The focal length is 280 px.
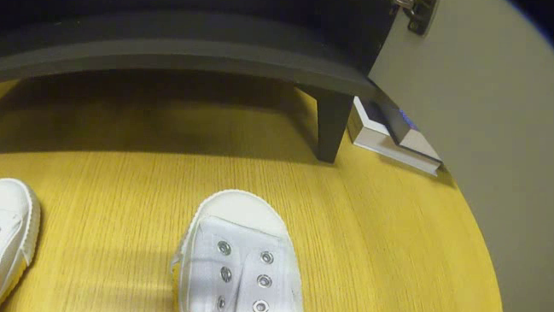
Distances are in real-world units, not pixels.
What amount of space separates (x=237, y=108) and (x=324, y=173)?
143mm

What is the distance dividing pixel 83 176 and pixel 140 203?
6.5cm

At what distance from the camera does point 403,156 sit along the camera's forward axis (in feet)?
1.269

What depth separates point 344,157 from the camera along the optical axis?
13.34 inches

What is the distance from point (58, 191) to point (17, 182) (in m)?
0.042

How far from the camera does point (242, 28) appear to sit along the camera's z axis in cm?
28.0

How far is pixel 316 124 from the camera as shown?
1.241ft

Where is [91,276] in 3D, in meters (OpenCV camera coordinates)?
(-0.123, 0.089, 0.135)

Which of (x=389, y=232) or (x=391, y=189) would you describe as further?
(x=391, y=189)

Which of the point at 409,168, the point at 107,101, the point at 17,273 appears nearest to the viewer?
the point at 17,273

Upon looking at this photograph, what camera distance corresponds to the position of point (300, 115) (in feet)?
1.252

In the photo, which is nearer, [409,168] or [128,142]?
[128,142]

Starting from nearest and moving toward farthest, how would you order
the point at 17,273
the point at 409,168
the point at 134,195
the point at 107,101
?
the point at 17,273, the point at 134,195, the point at 107,101, the point at 409,168

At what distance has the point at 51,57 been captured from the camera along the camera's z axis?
0.147 metres

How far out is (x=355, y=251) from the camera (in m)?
0.230

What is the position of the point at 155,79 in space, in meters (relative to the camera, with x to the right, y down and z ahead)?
(-0.164, -0.136, 0.359)

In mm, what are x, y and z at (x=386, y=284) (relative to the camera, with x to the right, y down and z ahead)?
(110, 121, 213)

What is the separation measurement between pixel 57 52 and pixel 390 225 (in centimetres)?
36.6

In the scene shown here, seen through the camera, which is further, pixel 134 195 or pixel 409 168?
pixel 409 168

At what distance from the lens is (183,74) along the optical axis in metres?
0.387

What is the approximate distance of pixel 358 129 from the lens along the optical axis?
369 millimetres

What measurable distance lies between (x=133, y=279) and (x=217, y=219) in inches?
3.01

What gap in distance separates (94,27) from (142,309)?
1.024 ft
